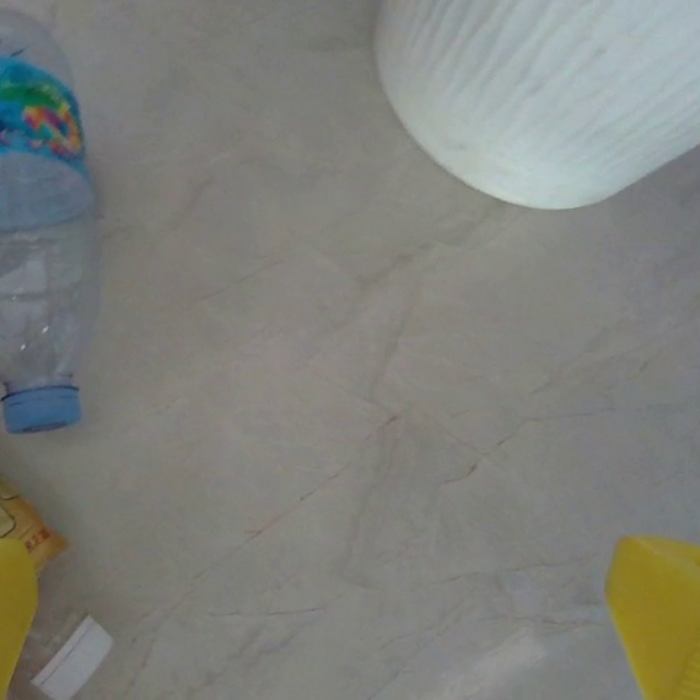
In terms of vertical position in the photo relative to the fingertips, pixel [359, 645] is further down.
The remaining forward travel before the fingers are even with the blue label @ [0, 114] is 19.9 centimeters.
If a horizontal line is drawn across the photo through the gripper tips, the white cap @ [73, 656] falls below it.
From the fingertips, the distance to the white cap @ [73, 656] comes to 18.8 centimeters.
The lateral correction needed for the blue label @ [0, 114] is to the left.
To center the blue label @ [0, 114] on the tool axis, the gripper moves 13.7 centimeters to the left and 5.7 centimeters up.
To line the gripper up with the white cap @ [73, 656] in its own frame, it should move 9.8 centimeters to the left and 13.8 centimeters down.
